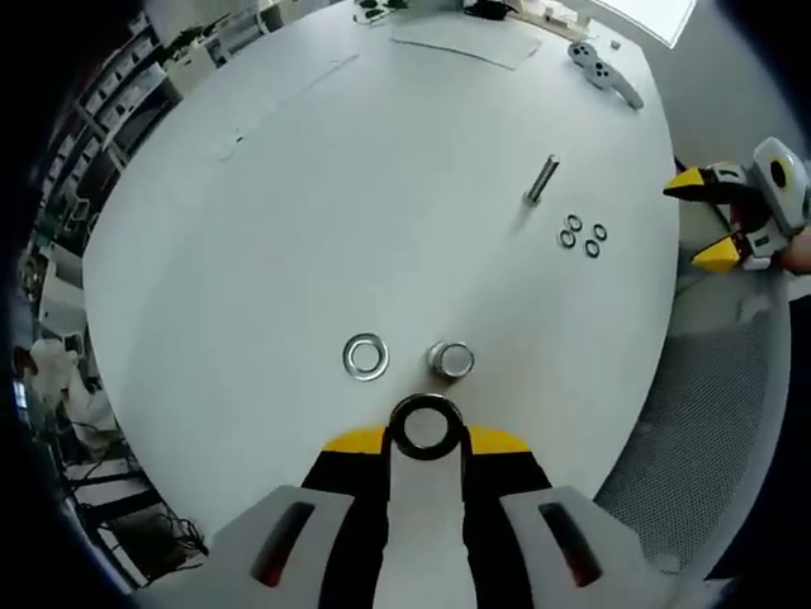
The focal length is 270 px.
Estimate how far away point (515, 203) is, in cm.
22.9
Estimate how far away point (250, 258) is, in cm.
22.4
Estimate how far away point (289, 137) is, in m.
0.258
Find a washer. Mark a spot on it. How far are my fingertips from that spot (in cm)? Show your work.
Where the fingertips would meet: pixel (416, 412), depth ≈ 12.4 cm
Washer: pixel (364, 339), depth ≈ 20.7 cm
Ahead = object depth − fingertip depth = 20.7 − 12.4 = 8.3 cm
Right of the fingertips ≈ -4.2 cm
Down from the fingertips ≈ -2.6 cm
Distance = √(ahead² + right² + down²) = √(8.3² + (-4.2)² + (-2.6)²) = 9.7 cm
